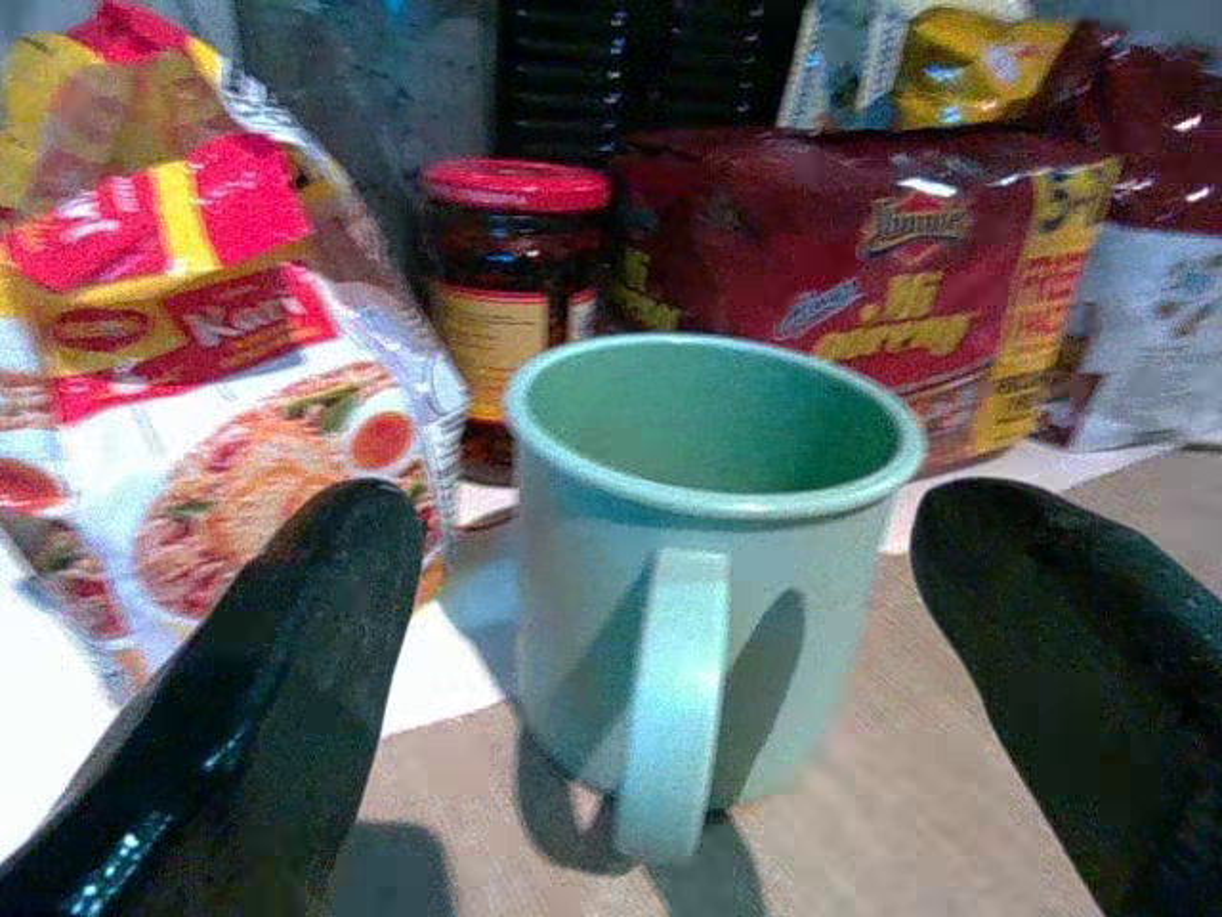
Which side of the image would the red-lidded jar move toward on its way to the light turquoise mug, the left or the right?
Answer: right
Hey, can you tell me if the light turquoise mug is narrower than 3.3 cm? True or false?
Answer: false
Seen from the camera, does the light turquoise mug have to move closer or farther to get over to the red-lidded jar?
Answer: farther
